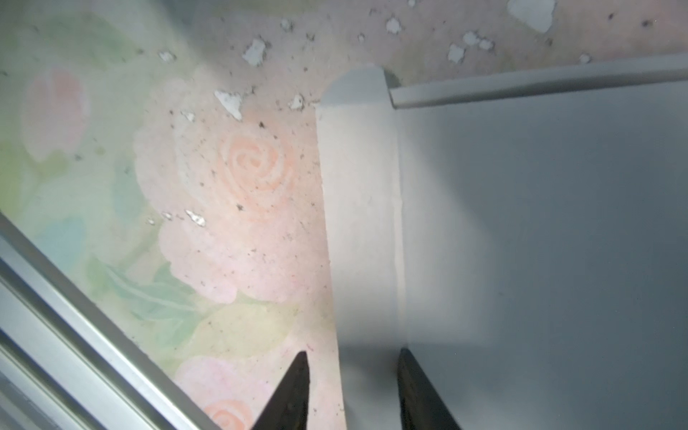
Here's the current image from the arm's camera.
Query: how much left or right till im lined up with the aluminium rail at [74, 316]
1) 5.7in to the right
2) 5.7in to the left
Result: 2
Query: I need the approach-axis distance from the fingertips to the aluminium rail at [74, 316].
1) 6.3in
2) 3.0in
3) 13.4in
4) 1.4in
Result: 4
